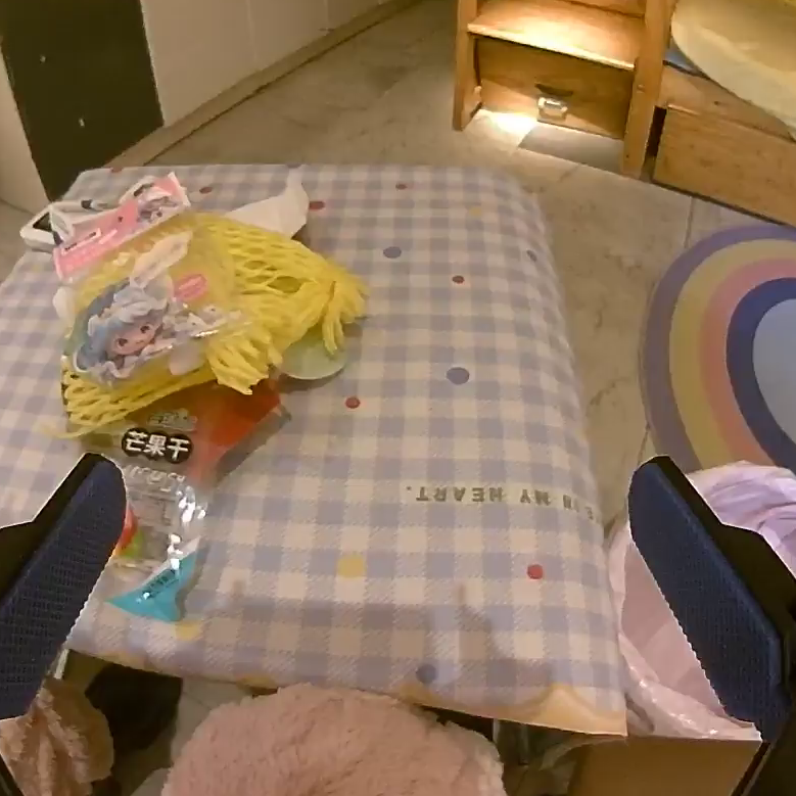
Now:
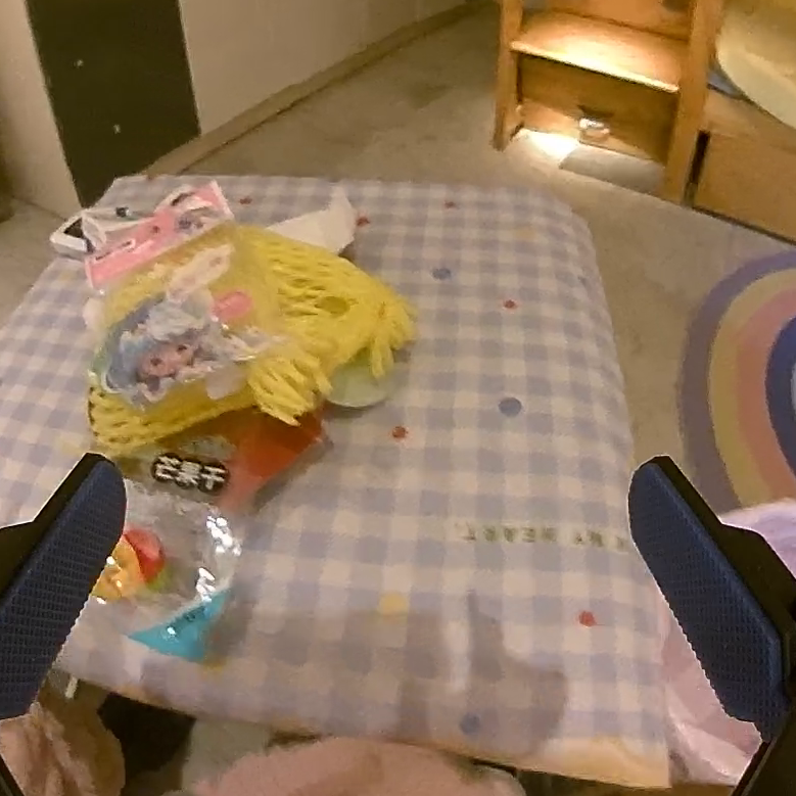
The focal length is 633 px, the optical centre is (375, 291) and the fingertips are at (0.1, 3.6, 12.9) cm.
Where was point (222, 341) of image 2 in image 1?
[181, 320]
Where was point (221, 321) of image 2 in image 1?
[181, 302]
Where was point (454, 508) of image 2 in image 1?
[406, 471]
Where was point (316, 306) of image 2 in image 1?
[270, 285]
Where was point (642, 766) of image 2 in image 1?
[598, 715]
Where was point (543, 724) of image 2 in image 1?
[497, 674]
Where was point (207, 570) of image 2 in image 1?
[177, 535]
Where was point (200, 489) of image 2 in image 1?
[167, 460]
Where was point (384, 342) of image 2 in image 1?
[335, 318]
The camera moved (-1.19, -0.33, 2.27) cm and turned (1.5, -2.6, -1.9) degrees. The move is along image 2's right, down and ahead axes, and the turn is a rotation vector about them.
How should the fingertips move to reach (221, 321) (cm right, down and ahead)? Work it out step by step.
Same point in image 1: (181, 302)
Lens distortion: too large to triangulate
Estimated depth ≈ 28.5 cm
Right of the camera ≈ -7.1 cm
Down from the camera ≈ 1.4 cm
From the fingertips = (right, down, depth) - fingertips = (-7.1, 1.4, 28.5) - (0.1, 3.6, 12.9) = (-7.2, -2.2, 15.6) cm
Is that point where the fingertips would close? no
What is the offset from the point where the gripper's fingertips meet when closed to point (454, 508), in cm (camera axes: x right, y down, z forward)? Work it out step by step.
Same point in image 1: (406, 471)
Lens distortion: too large to triangulate
Estimated depth ≈ 32.0 cm
Right of the camera ≈ 4.2 cm
Down from the camera ≈ 11.5 cm
From the fingertips = (right, down, depth) - fingertips = (4.2, 11.5, 32.0) - (0.1, 3.6, 12.9) = (4.1, 7.9, 19.1) cm
Is that point where the fingertips would close? no
